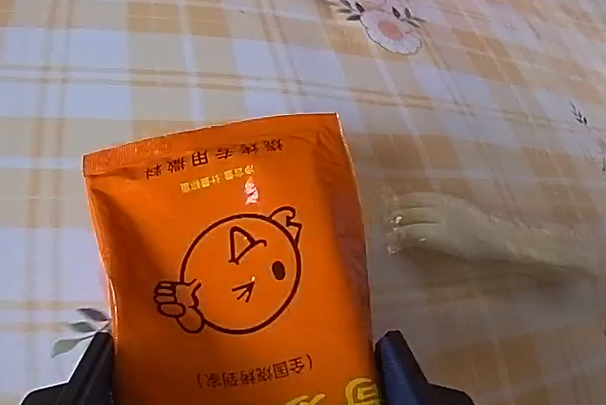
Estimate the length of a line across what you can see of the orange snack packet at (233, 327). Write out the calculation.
Actual size ≈ 5.7 cm
Edge pixels: (116, 343), (369, 310)
Size in the image = √((369 - 116)² + (343 - 310)²) = 255 px
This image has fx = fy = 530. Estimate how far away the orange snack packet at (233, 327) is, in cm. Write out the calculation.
Depth = focal length · actual size / size in the image = 530 · 5.7 / 255 = 11.8 cm
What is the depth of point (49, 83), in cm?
19.5
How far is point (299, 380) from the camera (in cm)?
10.6
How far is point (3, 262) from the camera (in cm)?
15.1
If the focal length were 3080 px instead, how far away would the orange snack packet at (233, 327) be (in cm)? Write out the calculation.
Depth = focal length · actual size / size in the image = 3080 · 5.7 / 255 = 68.8 cm
